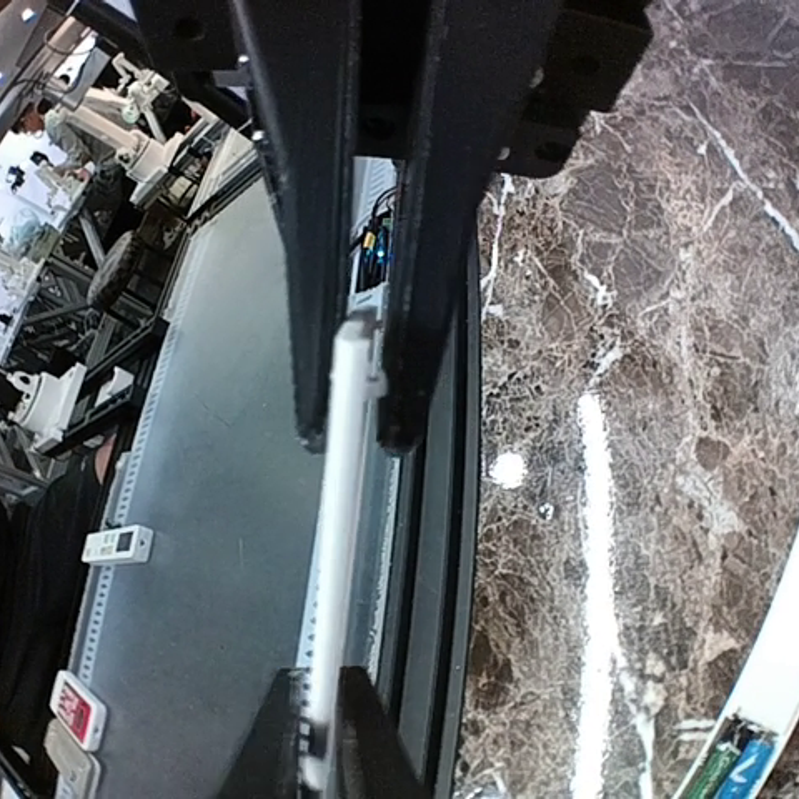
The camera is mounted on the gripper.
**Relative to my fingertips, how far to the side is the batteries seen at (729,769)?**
15 centimeters right

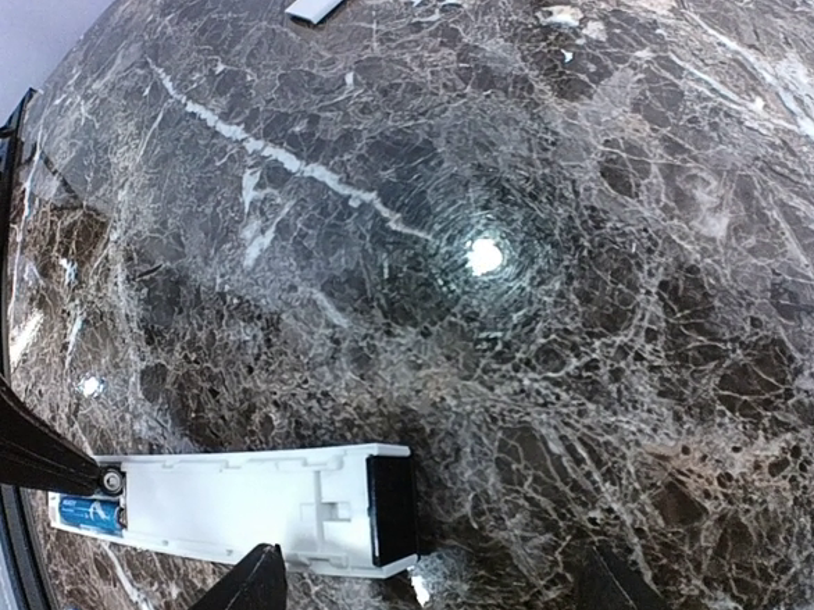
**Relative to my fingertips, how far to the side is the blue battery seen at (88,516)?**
12 centimeters left

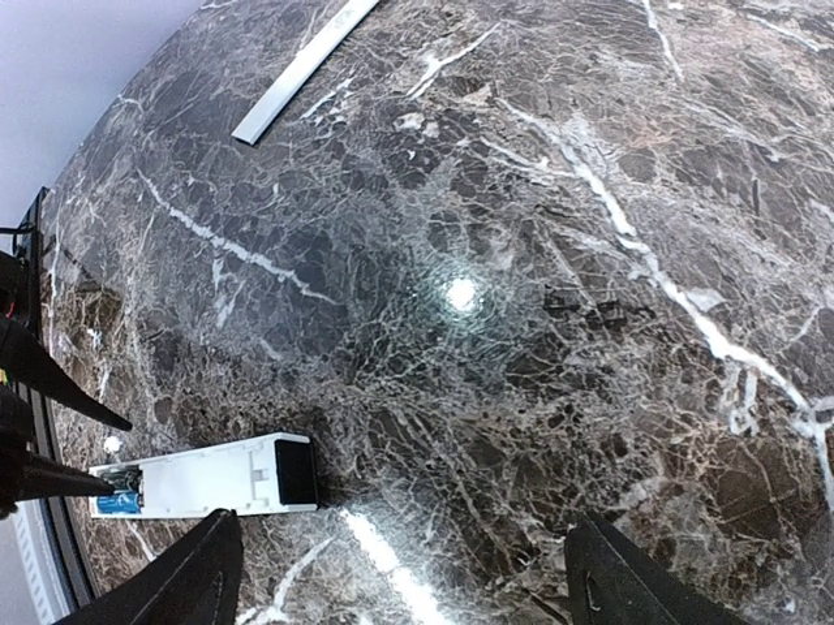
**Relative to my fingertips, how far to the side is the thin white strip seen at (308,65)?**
7 centimeters left

